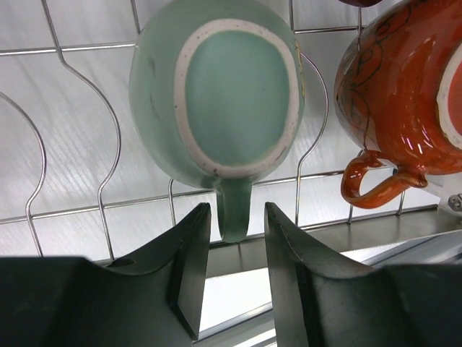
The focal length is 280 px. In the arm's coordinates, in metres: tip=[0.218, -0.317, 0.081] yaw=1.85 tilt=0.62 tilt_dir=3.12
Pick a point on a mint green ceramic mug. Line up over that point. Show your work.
Mint green ceramic mug: at (217, 101)
Where the gripper would land: (236, 210)
Gap right in the picture ≈ -0.014 m
Gap up in the picture ≈ 0.057 m
Picture right, in the arm's axes = (cos(yaw), sin(yaw)) = (cos(1.85), sin(1.85)) = (-0.276, 0.961)
Picture up, in the arm's axes = (-sin(yaw), cos(yaw)) = (-0.961, -0.276)
Move = gap right × picture right + gap up × picture up = -0.014 × (-0.276, 0.961) + 0.057 × (-0.961, -0.276) = (-0.051, -0.029) m
New position = tip + move = (0.218, -0.317) + (-0.051, -0.029) = (0.167, -0.346) m
Length of the move = √((-0.051)² + (-0.029)²) = 0.059 m
Lined up already (within 0.02 m)? 0.059 ≥ 0.02, so no
